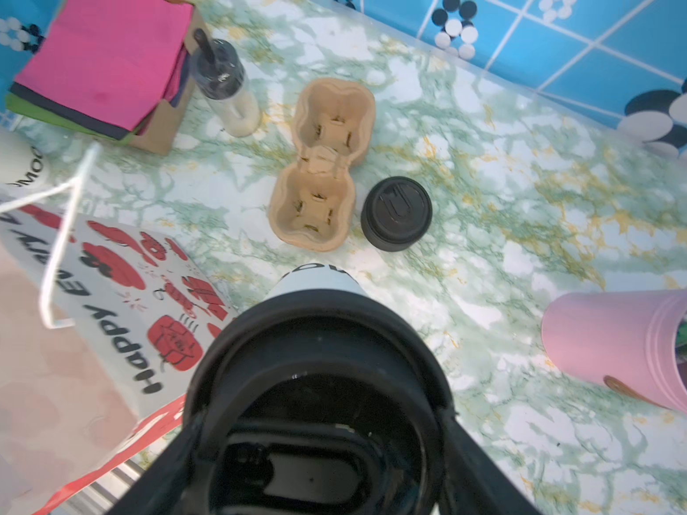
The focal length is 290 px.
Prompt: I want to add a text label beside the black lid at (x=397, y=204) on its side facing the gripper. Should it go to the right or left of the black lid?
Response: left

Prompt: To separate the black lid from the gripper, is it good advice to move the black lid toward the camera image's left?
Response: no

